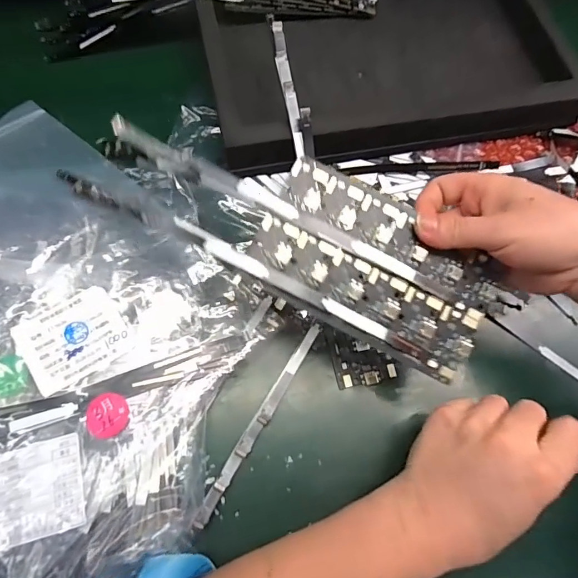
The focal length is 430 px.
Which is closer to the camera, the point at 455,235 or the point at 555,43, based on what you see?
the point at 455,235

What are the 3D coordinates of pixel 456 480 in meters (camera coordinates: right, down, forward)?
(0.079, 0.090, 0.203)

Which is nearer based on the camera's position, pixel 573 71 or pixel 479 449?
pixel 479 449

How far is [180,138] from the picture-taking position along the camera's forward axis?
1.117 feet

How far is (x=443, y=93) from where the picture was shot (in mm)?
344

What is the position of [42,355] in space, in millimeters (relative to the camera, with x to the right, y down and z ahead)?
(-150, 41, 262)

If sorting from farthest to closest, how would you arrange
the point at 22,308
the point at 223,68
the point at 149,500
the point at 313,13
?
1. the point at 313,13
2. the point at 223,68
3. the point at 22,308
4. the point at 149,500

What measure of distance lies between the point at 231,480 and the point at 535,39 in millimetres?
419

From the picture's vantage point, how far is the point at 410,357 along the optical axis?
9.28 inches

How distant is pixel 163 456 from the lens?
25.5 cm

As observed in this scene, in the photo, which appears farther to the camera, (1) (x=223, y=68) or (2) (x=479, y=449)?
(1) (x=223, y=68)

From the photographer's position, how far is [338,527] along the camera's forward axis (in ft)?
0.725

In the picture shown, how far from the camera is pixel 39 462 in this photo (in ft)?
0.805

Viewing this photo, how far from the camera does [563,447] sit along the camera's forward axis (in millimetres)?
201

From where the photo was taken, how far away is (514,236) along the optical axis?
214 millimetres

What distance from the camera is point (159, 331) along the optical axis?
275mm

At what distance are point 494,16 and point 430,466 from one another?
0.394 m

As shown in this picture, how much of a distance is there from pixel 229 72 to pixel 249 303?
0.189 meters

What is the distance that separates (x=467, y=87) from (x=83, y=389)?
0.360m

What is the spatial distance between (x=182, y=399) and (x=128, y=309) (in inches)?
2.69

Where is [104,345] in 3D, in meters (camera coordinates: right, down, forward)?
(-0.115, 0.035, 0.270)

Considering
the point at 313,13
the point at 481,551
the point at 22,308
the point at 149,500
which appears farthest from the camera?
the point at 313,13

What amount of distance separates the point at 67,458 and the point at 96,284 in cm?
10.5
